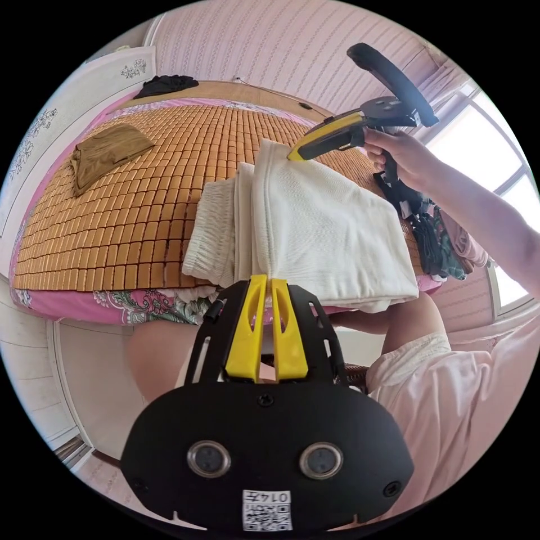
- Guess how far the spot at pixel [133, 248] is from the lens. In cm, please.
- 22.7cm
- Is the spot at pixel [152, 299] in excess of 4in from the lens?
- Yes
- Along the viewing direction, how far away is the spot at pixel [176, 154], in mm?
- 328mm
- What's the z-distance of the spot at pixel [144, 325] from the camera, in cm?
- 22.1cm
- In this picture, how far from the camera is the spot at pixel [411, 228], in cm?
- 68.5cm
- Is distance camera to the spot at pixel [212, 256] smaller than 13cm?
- No
